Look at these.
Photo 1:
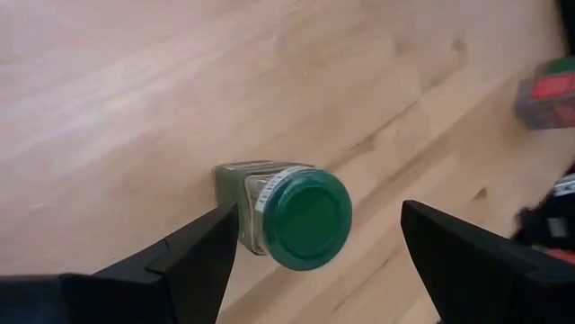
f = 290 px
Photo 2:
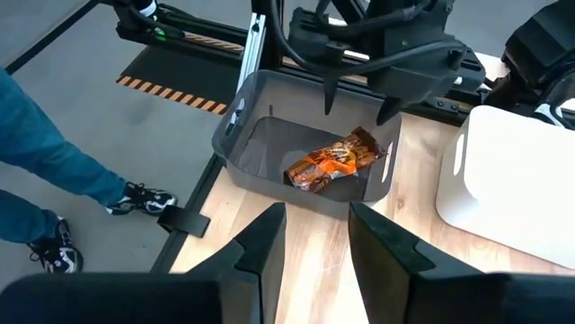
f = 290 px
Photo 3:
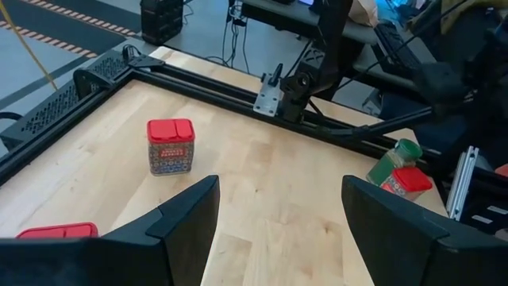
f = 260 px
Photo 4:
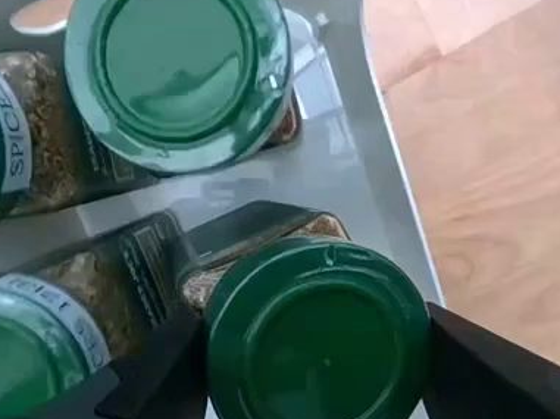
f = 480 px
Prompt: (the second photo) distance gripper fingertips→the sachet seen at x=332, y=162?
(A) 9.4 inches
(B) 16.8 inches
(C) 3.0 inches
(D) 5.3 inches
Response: (A)

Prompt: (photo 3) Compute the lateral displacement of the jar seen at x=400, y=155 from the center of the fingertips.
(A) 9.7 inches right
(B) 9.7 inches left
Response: (A)

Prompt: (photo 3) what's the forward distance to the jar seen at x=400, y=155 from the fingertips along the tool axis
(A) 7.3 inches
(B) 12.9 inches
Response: (B)

